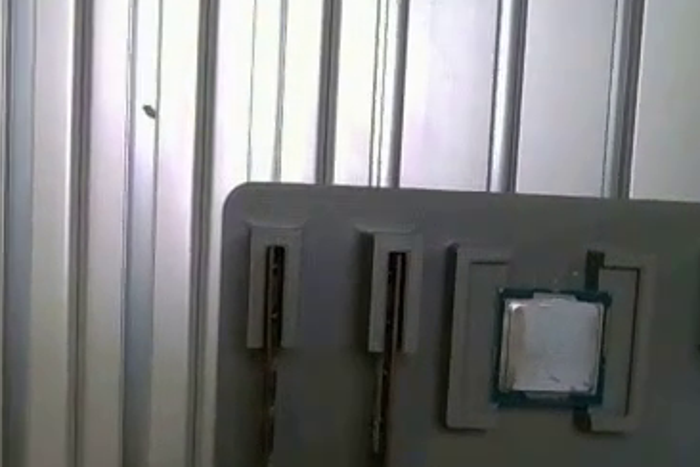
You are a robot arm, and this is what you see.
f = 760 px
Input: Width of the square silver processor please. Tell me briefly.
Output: Edge to edge, the square silver processor spans 31 mm.
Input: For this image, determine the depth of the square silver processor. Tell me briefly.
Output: The z-distance from the camera to the square silver processor is 235 mm.
